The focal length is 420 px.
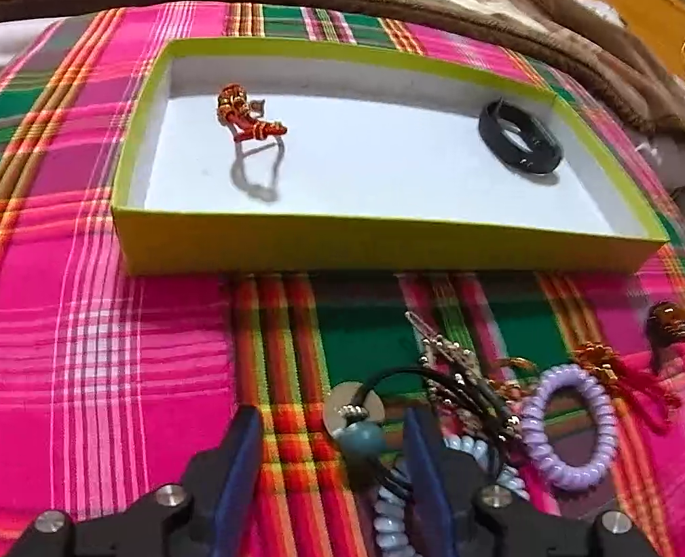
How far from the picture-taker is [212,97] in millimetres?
218

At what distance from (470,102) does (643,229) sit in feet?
0.477

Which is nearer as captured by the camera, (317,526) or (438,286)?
(317,526)

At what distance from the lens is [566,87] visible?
1.248 ft

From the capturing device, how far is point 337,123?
222mm

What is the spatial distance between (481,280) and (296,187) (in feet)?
0.304

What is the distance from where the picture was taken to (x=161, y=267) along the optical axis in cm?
13.9

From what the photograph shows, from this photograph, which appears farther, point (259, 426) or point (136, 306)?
point (136, 306)

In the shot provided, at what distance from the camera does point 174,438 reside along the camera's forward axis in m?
0.113

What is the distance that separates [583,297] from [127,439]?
0.212 metres

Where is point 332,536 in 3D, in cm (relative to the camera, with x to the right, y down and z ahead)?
(-0.2, 7.6, 10.6)

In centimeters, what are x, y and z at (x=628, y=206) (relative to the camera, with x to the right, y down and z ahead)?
(18.4, -5.0, 22.0)

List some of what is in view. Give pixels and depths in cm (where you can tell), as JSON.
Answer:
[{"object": "pale blue coil bracelet", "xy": [402, 544]}, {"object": "plaid cloth", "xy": [19, 358], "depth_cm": 11.2}, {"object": "purple coil bracelet", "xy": [572, 429]}, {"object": "red knotted charm", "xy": [620, 382], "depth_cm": 16.2}, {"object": "black band", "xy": [521, 147]}, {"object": "teal bead", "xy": [363, 441], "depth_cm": 11.5}]

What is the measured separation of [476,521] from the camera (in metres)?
0.071

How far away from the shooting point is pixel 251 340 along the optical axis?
5.44 inches

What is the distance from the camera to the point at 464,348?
0.157 m

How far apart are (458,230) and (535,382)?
0.068 m

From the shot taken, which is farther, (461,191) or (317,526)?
(461,191)
